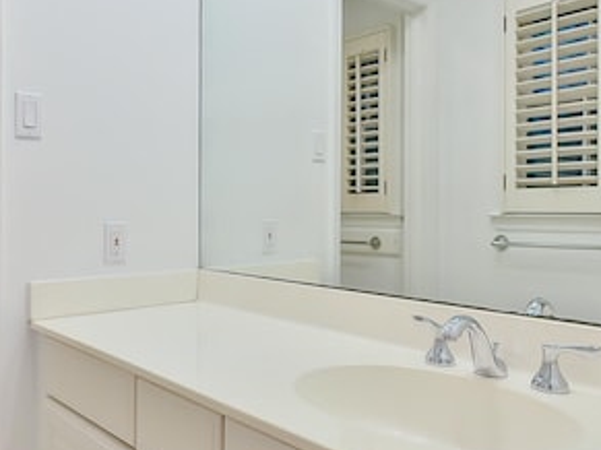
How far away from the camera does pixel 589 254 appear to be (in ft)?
3.55

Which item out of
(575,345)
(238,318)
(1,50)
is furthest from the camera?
(238,318)

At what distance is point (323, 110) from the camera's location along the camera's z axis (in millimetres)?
1518

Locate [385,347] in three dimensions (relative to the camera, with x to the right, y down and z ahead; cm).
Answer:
(17, 27, 125)

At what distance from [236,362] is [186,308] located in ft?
1.83

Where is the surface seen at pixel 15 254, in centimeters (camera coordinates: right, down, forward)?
(-72, 7, 129)

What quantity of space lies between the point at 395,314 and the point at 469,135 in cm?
43

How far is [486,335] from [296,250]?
1.97 ft

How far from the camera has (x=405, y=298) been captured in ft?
4.23

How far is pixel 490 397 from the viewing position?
1014 millimetres

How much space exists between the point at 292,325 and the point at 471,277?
0.47 m

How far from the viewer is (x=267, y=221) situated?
165 cm

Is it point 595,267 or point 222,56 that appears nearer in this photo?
point 595,267

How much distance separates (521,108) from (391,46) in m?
0.36

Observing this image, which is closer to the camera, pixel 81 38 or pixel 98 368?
pixel 98 368

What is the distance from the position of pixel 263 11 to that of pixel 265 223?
0.66 meters

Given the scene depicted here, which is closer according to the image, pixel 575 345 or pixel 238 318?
pixel 575 345

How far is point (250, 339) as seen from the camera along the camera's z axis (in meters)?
1.27

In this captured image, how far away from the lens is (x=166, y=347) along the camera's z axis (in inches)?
44.9

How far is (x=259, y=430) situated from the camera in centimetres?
80

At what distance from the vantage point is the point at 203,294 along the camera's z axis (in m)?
1.69

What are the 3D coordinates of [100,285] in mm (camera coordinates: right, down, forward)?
(-557, 165, 1441)

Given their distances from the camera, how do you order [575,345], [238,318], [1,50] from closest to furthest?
[575,345]
[1,50]
[238,318]
